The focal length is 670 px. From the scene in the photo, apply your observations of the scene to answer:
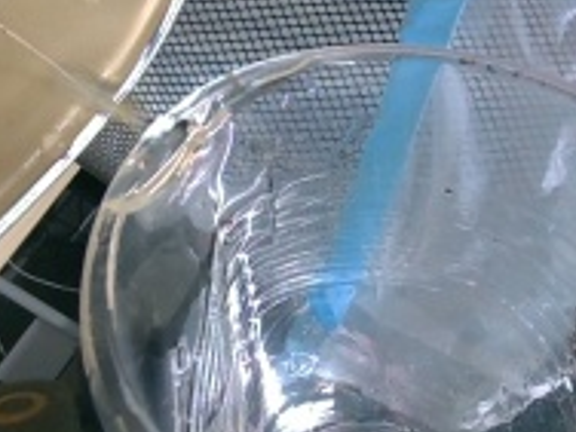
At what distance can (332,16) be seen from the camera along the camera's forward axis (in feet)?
0.779

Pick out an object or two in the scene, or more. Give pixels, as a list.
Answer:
- cup (433, 326)

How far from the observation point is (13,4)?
129 millimetres

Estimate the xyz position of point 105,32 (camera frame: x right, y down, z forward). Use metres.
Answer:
(-0.034, -0.034, 0.129)

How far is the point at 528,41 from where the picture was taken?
0.213 m

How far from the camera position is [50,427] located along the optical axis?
0.067 metres

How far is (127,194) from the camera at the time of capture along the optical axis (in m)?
0.098

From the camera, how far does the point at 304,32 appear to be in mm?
240

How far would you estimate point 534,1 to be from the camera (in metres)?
0.212

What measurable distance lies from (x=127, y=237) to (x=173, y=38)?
16.7cm

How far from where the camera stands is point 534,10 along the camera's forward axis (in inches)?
8.37

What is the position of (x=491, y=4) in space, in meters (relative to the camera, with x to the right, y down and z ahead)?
(0.066, -0.069, 0.212)
